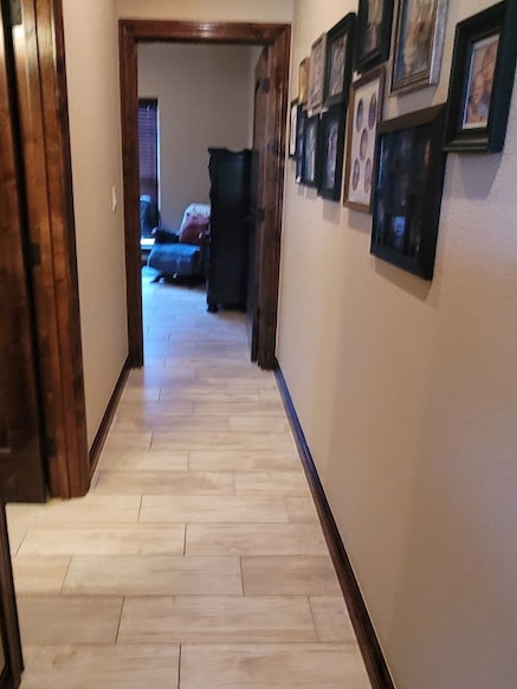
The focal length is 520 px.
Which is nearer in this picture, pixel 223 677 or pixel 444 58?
pixel 444 58

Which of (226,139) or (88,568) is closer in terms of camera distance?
(88,568)

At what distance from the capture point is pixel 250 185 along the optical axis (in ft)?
14.4

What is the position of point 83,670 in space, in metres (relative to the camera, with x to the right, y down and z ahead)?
(-0.49, 0.91, 1.47)

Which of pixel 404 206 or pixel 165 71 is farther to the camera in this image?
pixel 165 71

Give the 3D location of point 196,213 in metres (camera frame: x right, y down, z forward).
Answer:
(-0.73, -1.54, 6.01)

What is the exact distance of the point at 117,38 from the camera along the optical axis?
2878 millimetres

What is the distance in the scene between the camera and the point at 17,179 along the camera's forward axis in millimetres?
1754

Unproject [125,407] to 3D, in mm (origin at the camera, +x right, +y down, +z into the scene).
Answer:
(-768, 361, 2980)

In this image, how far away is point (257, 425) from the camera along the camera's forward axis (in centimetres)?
286

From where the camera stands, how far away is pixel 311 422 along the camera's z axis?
2.44m

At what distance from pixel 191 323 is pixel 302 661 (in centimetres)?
326

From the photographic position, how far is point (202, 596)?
5.73ft

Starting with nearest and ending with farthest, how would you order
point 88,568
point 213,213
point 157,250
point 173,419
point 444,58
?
point 444,58 < point 88,568 < point 173,419 < point 213,213 < point 157,250

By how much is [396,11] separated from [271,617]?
179 cm

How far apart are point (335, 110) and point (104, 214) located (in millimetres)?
1301

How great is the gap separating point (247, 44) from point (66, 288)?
2061 millimetres

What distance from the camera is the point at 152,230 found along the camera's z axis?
21.8 ft

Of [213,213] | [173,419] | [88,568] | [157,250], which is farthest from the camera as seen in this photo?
[157,250]

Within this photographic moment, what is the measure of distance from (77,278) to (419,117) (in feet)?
4.65

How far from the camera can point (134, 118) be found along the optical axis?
10.2 ft

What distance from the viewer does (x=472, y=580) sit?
1.01 metres

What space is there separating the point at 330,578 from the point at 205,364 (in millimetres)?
2018
